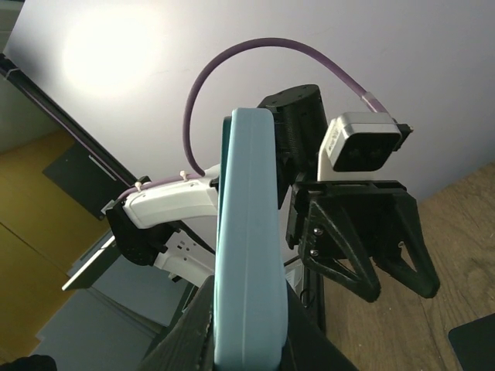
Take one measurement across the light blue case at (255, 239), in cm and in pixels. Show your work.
Real size ≈ 1.2 cm
Edges: (217, 239), (278, 239)
Size in the image = 278 - 217 = 61 px
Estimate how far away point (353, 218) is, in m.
0.256
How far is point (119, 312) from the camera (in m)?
3.292
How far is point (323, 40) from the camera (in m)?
0.603
